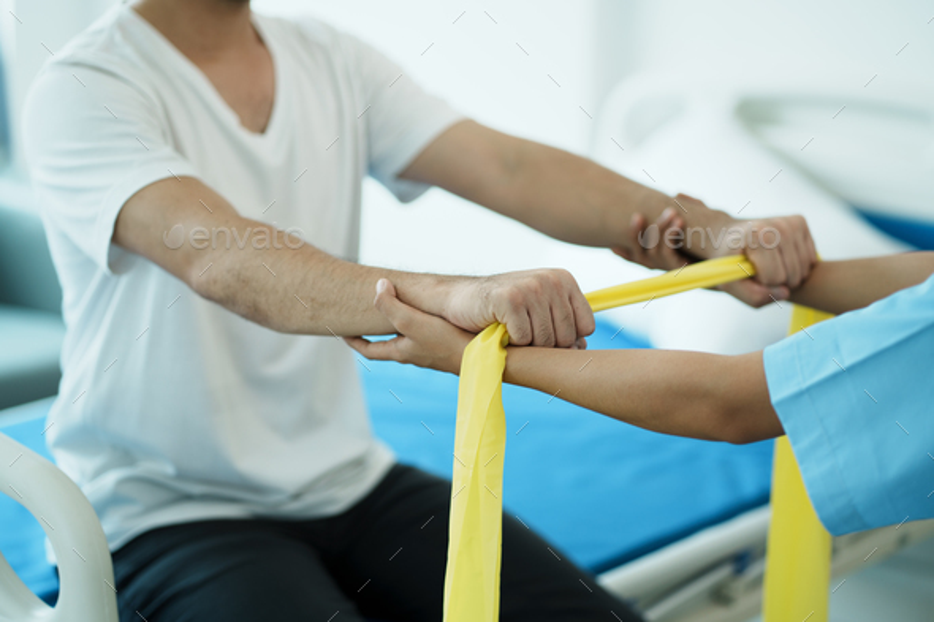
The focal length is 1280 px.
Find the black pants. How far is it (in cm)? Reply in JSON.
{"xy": [342, 565], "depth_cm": 131.0}
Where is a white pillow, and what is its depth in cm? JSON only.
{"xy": [724, 182], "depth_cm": 204.7}
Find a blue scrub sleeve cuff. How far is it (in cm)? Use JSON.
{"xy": [809, 439], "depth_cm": 102.6}
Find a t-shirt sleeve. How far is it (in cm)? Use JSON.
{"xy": [94, 151], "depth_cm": 119.1}
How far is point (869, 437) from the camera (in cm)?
101.4
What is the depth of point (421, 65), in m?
2.839
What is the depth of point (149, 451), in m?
1.282
